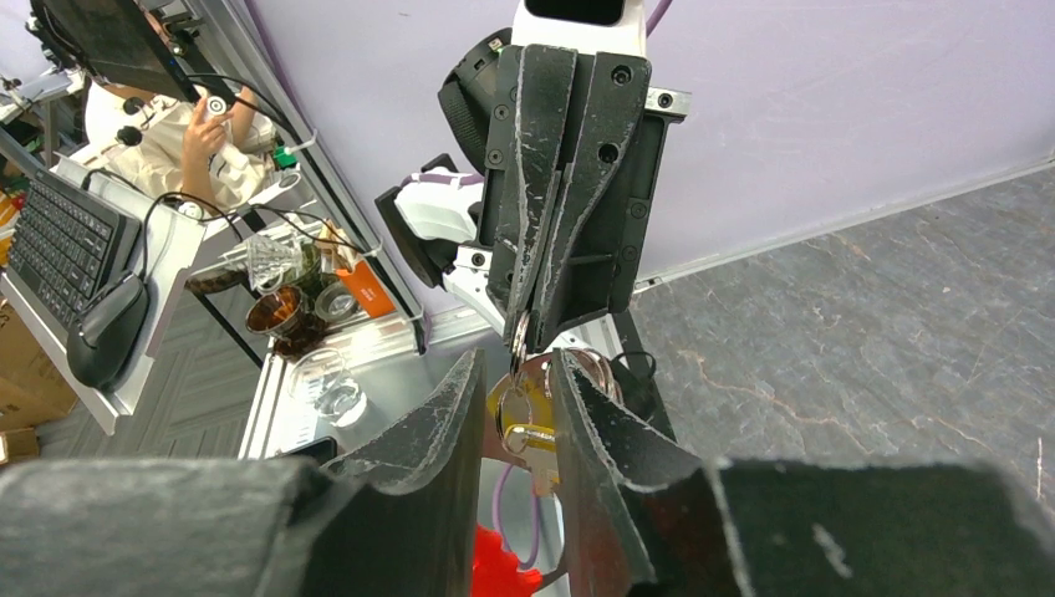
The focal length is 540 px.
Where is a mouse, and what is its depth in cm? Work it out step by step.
Position in the image: (110, 333)
Opposite edges: (82, 382), (133, 274)
Span in the image = √((133 - 82)² + (382 - 274)²) = 119 px
Physical span ≈ 10.1 cm
Depth = focal length × physical span / span in the image = 540 × 10.1 / 119 = 45.8 cm
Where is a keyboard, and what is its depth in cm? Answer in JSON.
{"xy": [50, 249], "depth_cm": 57.7}
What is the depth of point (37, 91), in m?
3.01
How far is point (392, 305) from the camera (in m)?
0.91
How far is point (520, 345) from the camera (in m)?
0.15
